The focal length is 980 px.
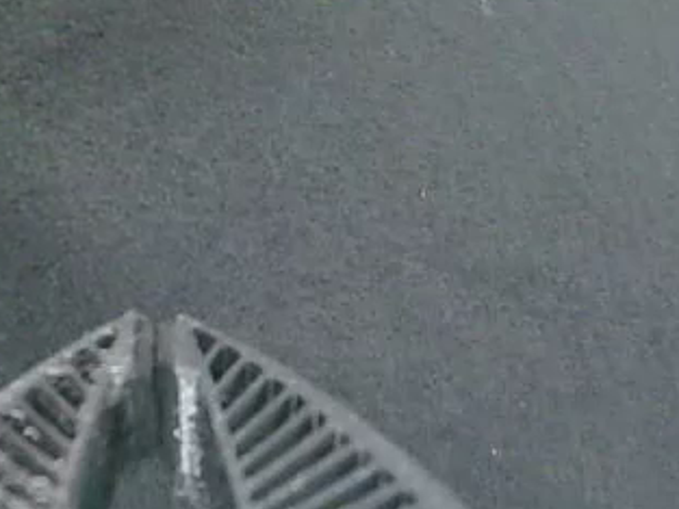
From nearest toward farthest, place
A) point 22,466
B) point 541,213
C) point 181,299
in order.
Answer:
point 22,466, point 181,299, point 541,213

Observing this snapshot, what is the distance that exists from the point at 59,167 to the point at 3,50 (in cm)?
3.4

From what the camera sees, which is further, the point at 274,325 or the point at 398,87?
the point at 398,87

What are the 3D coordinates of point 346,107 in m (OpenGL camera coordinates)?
(0.002, 0.037, -0.246)

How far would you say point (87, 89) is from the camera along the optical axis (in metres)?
0.22

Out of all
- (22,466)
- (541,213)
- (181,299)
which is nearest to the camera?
(22,466)

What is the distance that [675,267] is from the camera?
26.1 cm

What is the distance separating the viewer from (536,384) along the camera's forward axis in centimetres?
22.7

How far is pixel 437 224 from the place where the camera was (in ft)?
0.78

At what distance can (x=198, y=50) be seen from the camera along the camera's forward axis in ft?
0.78

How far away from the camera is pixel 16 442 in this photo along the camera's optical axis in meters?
0.10

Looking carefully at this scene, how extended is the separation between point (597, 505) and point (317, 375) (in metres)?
0.06

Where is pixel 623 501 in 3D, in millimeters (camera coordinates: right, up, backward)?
(59, -51, -221)

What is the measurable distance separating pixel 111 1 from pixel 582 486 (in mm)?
154

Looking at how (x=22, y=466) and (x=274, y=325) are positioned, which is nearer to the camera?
(x=22, y=466)

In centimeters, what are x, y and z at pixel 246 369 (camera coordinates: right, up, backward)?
(-1.2, -1.4, -12.3)

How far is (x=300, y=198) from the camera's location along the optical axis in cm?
22.7

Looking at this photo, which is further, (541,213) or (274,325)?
(541,213)

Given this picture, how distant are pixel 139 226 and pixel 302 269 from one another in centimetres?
3.7

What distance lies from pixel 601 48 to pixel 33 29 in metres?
0.17

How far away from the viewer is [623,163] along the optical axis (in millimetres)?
273

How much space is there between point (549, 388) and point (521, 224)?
4.3cm

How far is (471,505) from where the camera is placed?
207 millimetres
